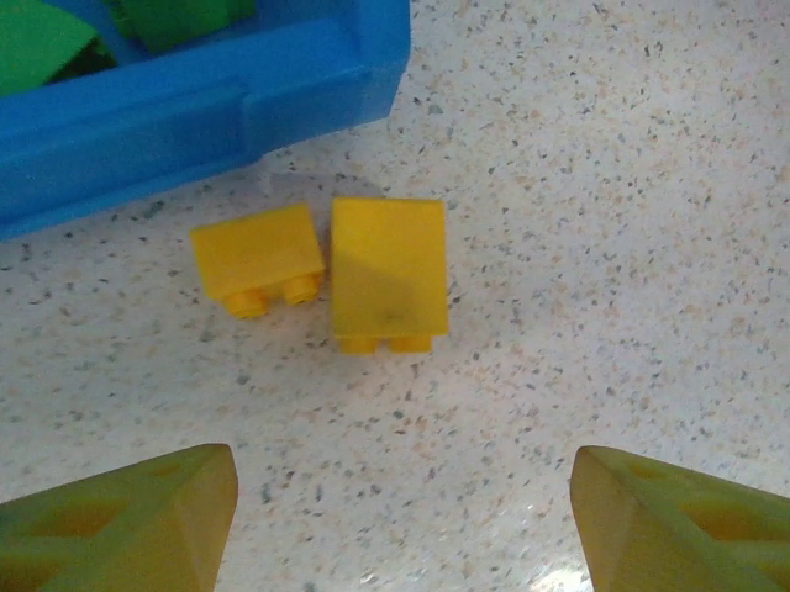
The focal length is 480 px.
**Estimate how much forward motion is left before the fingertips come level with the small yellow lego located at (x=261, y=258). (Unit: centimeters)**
About 4.9 cm.

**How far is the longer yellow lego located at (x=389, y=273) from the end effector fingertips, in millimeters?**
Something like 55 mm.

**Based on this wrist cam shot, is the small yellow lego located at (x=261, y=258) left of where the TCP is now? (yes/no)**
yes

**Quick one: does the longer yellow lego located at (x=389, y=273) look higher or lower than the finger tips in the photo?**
In the photo, the longer yellow lego located at (x=389, y=273) appears higher than the finger tips.

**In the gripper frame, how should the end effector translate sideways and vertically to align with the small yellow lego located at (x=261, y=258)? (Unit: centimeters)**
Go 3.7 cm to the left and 2.4 cm up.

